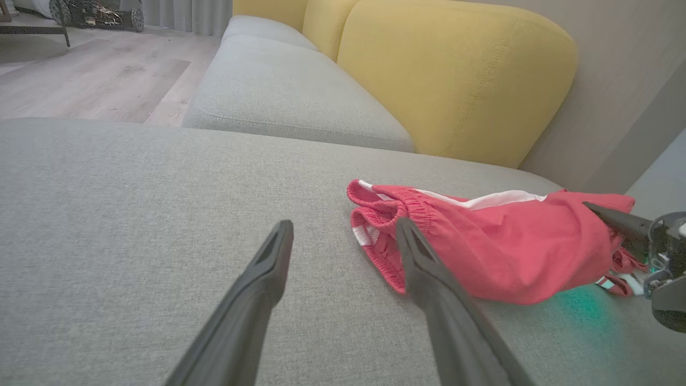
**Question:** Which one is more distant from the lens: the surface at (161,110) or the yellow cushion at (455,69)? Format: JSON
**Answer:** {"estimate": "surface at (161,110)"}

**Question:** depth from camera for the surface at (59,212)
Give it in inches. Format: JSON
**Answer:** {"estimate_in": 7.8}

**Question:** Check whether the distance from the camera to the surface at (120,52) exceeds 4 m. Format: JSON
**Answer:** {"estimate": false}

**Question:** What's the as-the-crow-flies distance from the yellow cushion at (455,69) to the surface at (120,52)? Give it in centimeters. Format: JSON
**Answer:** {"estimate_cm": 226.3}

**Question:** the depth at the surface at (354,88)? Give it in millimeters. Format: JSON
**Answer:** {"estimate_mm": 865}

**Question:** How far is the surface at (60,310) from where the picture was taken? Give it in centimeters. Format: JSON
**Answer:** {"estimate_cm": 14.8}

